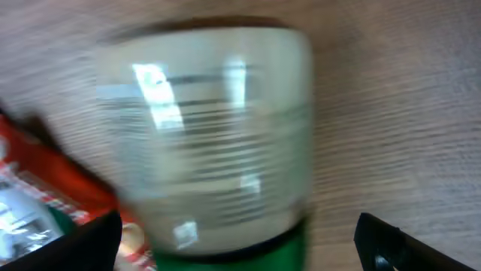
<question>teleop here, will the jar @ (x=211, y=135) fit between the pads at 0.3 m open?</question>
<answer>Yes.</answer>
